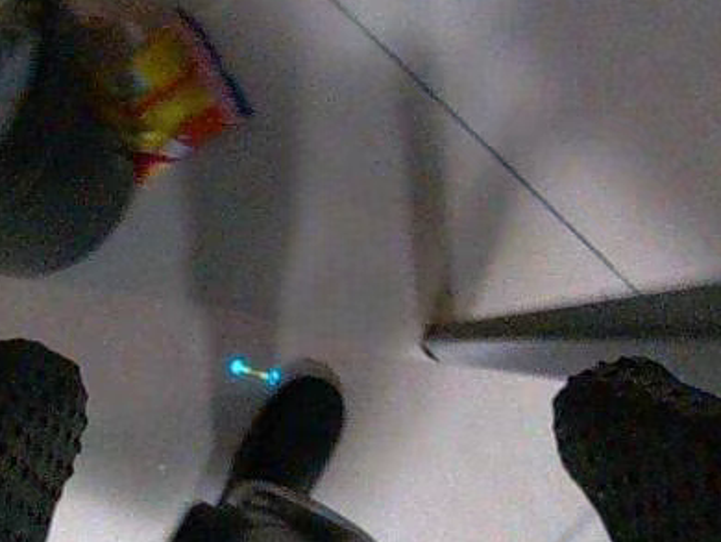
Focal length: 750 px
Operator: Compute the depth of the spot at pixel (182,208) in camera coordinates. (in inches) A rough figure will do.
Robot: 23
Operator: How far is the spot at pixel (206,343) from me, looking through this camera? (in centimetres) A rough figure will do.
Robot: 59
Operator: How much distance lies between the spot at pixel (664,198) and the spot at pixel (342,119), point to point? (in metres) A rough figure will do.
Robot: 0.25
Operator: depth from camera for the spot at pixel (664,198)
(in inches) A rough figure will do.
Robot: 24
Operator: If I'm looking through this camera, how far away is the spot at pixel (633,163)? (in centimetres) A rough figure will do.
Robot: 61
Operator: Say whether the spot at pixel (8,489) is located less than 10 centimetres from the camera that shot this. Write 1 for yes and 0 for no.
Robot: 1
